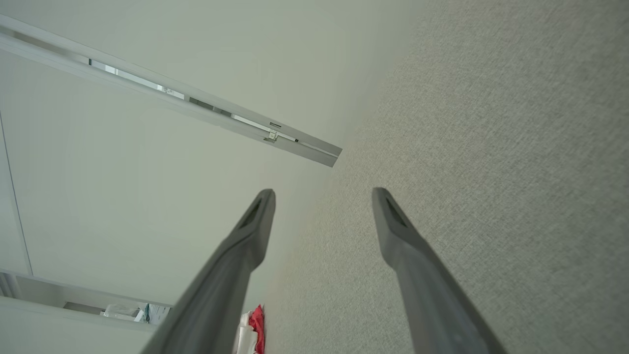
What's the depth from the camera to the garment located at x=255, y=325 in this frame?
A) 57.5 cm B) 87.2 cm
A
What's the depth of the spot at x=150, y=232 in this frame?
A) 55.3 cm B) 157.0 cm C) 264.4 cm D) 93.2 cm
D
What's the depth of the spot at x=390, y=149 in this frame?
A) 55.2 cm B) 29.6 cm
B
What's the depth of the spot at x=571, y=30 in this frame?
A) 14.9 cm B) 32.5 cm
A
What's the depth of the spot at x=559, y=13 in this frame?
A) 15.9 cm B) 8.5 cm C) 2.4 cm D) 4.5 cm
A
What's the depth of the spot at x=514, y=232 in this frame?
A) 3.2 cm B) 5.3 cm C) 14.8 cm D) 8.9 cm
C
